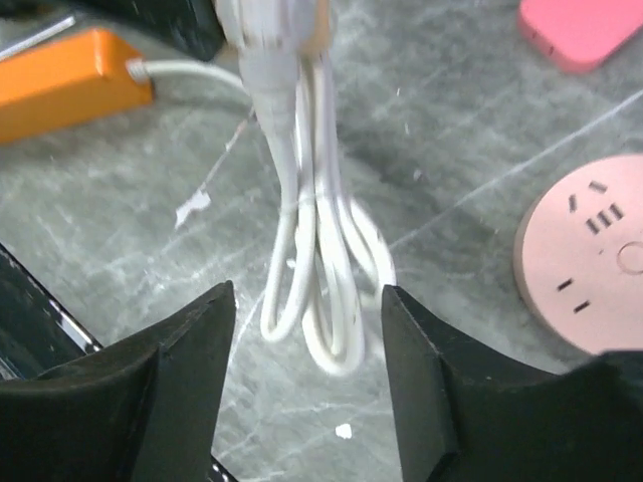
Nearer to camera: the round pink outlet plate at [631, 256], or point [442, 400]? point [442, 400]
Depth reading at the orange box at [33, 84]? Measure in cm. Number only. 28.7
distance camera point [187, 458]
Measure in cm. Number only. 9.9
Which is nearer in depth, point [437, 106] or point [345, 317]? point [345, 317]
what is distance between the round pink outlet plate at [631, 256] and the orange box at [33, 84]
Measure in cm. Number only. 36.5
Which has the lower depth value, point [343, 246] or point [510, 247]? point [343, 246]
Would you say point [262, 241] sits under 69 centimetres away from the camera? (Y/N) Y
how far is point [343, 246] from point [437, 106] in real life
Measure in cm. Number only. 13.3
